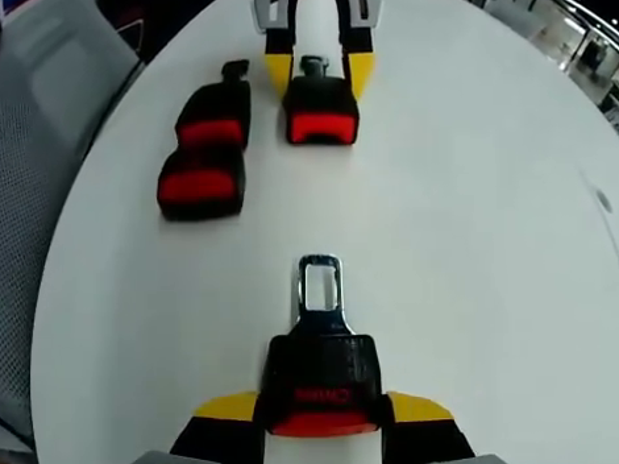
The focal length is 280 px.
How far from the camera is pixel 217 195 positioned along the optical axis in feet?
0.51

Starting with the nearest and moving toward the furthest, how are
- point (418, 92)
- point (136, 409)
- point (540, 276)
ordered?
1. point (136, 409)
2. point (540, 276)
3. point (418, 92)

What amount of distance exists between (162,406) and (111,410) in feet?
0.13

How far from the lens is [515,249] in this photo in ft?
0.58

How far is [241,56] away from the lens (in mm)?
290

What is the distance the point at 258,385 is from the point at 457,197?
0.19 metres

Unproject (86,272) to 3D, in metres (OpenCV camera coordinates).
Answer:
(-0.158, 0.024, 0.150)

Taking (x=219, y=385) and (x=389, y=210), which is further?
(x=389, y=210)

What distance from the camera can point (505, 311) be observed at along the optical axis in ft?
0.50

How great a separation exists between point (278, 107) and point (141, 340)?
8.36 inches

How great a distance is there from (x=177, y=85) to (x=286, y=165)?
0.19 metres

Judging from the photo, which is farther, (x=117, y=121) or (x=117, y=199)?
(x=117, y=121)

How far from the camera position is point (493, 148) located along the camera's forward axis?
0.764ft

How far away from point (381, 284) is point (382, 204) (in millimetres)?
57

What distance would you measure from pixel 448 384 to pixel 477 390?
23 mm

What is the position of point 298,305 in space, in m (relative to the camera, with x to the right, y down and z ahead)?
(-0.006, 0.039, 0.148)

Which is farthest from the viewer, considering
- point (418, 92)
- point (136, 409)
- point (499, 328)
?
point (418, 92)

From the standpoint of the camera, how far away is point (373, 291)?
15.5 cm

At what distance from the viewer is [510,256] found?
6.79 inches

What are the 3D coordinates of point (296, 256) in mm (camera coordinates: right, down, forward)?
(-7, 14, 164)

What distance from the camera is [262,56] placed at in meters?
0.29

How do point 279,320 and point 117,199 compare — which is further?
point 117,199

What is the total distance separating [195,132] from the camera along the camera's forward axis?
174 mm
